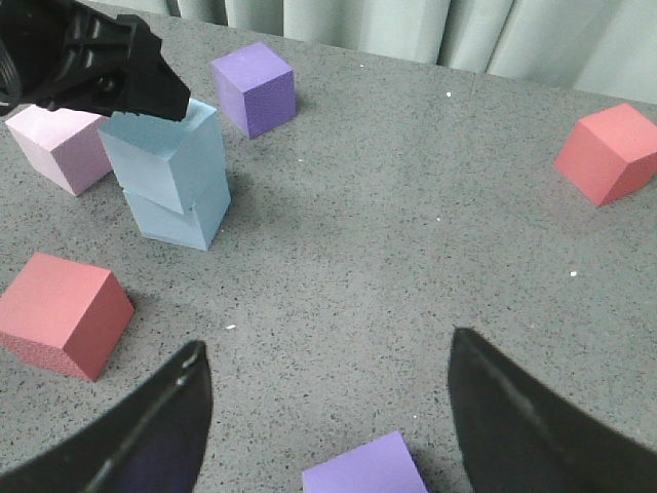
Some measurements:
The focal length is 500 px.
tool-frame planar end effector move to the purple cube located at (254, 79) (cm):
7.5 to the left and 3.9 up
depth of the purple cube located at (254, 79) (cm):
48.8
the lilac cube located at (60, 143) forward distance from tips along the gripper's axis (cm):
32.9
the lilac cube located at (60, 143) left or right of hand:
left
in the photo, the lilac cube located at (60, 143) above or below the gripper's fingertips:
above
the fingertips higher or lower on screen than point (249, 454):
higher
